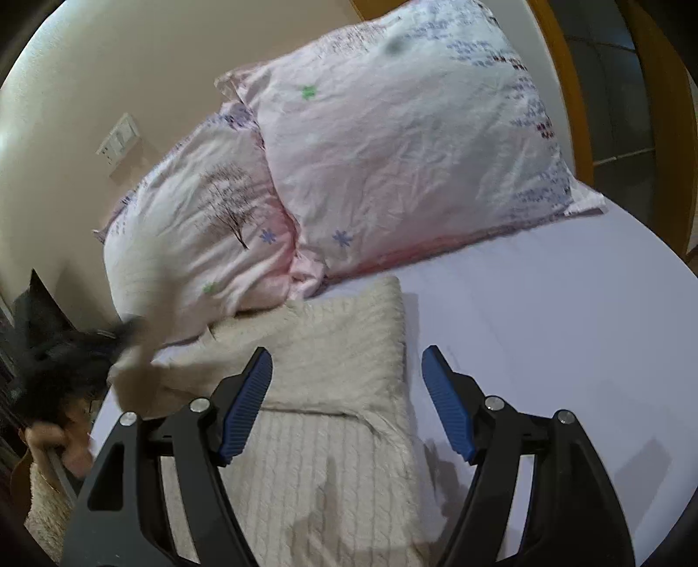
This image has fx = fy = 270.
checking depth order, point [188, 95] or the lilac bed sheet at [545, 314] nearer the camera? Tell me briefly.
the lilac bed sheet at [545, 314]
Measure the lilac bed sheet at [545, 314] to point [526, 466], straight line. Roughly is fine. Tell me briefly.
Best guess: 146 millimetres.
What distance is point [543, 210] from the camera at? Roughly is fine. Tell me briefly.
Approximately 289 millimetres.
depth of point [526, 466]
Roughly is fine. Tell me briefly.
Roughly 129 millimetres from the viewpoint.
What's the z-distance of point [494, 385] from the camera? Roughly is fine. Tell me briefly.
About 190 millimetres from the camera.
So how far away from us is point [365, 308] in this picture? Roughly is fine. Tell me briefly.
Maybe 306 millimetres.
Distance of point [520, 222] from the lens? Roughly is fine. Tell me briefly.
Depth: 306 millimetres.
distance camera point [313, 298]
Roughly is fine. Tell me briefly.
Roughly 390 millimetres from the viewpoint.
